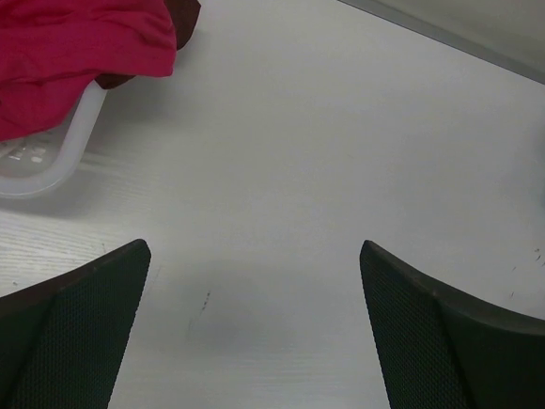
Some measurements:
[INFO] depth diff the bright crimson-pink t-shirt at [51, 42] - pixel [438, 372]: 162 millimeters.
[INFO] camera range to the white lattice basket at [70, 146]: 244 millimeters.
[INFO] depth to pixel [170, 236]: 357 millimeters.
